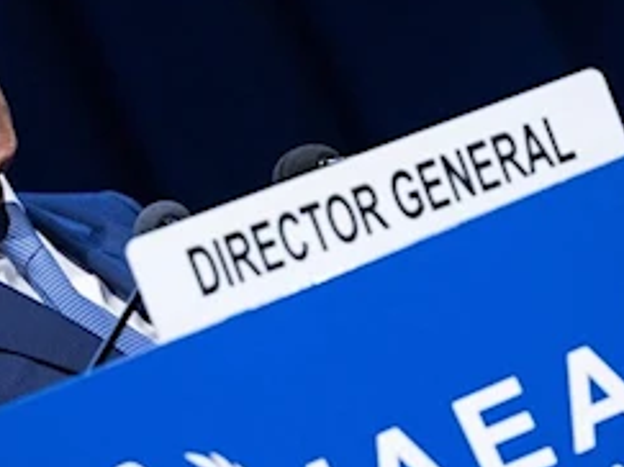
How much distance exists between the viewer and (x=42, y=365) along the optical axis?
563 cm

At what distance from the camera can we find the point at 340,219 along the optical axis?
431cm

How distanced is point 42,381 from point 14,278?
0.32 metres

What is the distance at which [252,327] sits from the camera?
4054 mm

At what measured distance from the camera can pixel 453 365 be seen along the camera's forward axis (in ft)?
13.6

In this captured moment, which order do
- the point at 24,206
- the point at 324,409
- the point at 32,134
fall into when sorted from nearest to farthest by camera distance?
the point at 324,409
the point at 24,206
the point at 32,134

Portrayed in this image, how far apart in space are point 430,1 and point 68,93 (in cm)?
77

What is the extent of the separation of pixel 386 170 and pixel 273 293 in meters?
0.19

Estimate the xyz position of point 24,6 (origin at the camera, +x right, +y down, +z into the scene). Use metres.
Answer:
(-0.51, -0.40, 9.19)

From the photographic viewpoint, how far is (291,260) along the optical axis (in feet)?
14.0

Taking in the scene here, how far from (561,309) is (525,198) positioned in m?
0.09

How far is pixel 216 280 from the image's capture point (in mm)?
4180

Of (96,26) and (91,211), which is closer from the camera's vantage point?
(91,211)

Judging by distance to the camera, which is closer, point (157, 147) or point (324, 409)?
point (324, 409)

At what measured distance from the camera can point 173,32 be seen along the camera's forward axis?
9.32 meters

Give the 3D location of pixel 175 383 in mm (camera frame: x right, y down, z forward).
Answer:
(-105, 116, 3980)

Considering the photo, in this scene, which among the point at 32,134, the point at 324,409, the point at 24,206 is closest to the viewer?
the point at 324,409

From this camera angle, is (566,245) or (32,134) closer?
(566,245)

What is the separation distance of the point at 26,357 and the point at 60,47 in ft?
12.1

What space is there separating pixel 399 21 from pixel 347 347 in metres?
5.50

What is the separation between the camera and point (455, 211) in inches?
174

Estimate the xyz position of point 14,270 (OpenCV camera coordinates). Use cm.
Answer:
(-34, 4, 594)

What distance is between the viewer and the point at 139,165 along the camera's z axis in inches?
368
